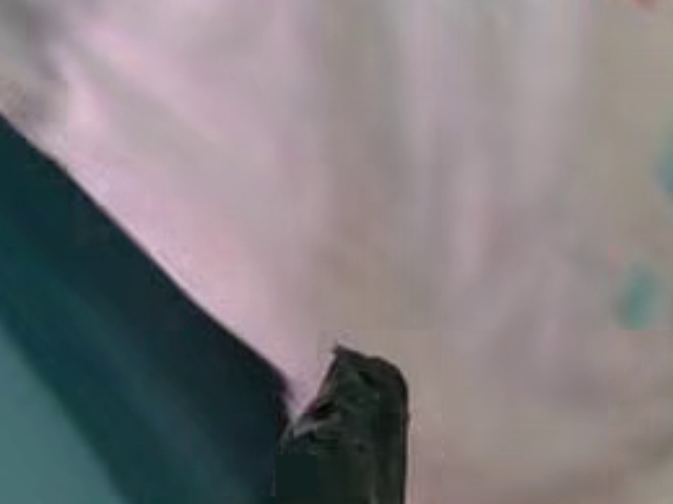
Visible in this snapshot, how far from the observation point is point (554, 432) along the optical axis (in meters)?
0.40

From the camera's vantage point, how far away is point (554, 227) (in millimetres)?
377

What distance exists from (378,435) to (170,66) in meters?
0.27

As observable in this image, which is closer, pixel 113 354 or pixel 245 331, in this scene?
pixel 245 331

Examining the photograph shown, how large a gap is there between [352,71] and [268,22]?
31 mm

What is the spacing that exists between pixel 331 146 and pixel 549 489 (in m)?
0.16

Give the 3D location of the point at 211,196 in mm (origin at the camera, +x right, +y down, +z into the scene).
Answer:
(-40, -18, 355)

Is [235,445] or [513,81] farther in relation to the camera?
[235,445]

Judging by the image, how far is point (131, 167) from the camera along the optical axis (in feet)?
1.17

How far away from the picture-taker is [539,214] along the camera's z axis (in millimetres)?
375

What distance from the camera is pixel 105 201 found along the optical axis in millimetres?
361

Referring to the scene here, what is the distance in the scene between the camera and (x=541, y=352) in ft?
1.27

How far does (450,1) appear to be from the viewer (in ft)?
1.16

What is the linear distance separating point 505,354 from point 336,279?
71mm

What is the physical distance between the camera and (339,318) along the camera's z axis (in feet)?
1.21

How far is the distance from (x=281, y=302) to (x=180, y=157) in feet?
0.19

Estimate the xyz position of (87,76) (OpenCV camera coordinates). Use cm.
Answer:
(-7.9, -5.6, 35.0)

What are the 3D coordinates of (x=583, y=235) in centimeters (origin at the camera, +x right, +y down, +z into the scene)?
(9.0, -0.6, 38.1)

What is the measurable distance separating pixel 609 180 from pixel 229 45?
0.467 ft

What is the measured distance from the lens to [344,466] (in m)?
0.08
